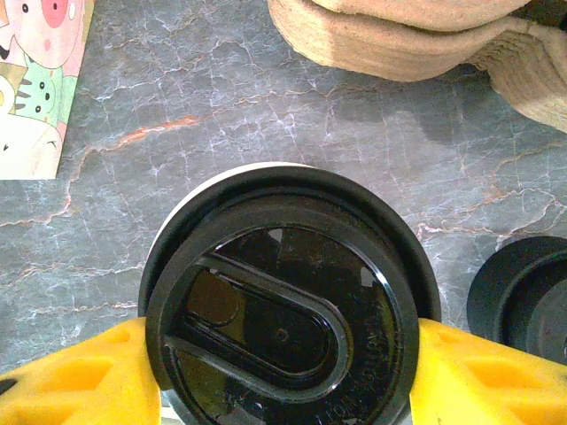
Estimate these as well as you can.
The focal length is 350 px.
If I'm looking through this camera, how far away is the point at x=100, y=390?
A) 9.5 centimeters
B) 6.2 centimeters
B
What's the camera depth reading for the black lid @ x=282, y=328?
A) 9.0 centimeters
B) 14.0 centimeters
A
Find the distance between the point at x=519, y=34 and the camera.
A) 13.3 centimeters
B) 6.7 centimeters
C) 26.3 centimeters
A
